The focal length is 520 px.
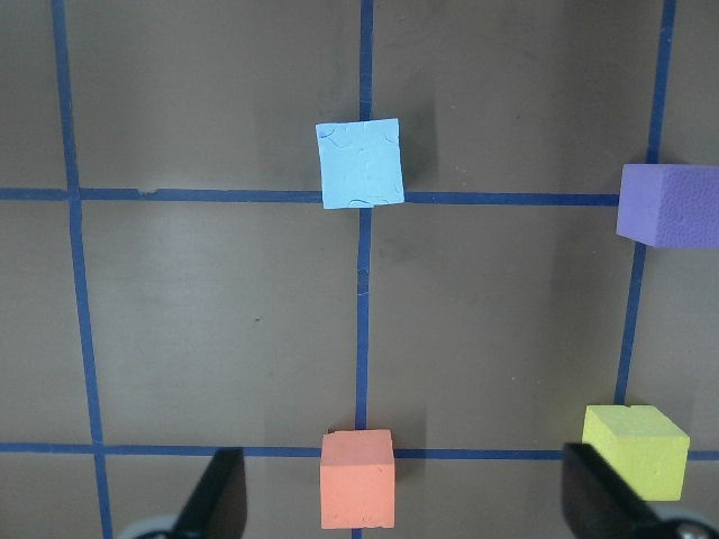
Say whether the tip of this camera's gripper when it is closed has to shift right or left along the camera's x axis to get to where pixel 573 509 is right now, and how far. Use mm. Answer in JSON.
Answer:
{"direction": "right", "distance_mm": 44}

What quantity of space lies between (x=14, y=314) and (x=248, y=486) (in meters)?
0.261

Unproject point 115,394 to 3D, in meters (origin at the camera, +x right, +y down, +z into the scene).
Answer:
(-0.223, 0.112, 0.472)

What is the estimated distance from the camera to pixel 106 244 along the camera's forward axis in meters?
0.443

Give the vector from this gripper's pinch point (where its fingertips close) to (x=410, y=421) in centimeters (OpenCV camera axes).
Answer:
(3.3, 8.1, 31.9)

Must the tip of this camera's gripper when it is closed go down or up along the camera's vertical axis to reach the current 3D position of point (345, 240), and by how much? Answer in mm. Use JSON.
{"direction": "up", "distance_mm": 84}

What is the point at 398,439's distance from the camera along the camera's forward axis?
1.585 ft

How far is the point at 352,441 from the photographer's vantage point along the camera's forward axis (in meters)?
0.459

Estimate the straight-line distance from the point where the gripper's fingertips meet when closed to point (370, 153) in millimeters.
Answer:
253

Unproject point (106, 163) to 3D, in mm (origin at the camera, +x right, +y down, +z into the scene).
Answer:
(-209, -89, 428)

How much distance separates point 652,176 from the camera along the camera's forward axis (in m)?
0.385

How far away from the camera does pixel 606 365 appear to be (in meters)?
0.467

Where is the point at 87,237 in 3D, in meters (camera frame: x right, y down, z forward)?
(-0.232, -0.029, 0.441)

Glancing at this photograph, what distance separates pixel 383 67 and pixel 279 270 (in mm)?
186

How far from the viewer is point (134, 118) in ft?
1.378

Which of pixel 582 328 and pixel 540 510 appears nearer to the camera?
pixel 582 328

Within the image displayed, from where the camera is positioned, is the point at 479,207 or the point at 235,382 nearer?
the point at 479,207

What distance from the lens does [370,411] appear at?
477mm

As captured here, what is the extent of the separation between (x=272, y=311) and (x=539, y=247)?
0.776 feet

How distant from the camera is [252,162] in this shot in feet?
1.406

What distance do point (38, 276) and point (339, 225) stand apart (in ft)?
0.865

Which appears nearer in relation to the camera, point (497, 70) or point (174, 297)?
point (497, 70)

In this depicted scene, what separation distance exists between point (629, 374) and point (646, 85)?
24.8cm

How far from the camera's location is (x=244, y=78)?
16.29 inches

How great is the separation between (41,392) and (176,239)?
194mm
